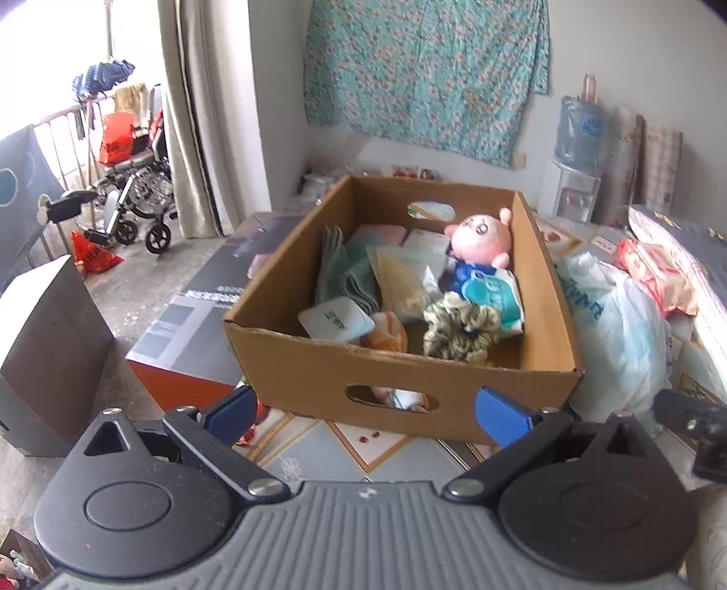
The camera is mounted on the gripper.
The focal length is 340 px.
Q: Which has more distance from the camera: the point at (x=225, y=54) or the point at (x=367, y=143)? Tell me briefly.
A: The point at (x=367, y=143), I'd say.
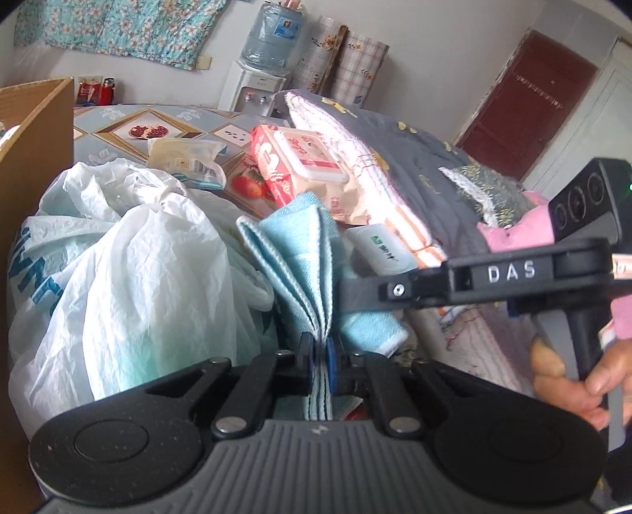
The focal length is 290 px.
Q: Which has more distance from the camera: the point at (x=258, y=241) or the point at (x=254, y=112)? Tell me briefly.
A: The point at (x=254, y=112), I'd say.
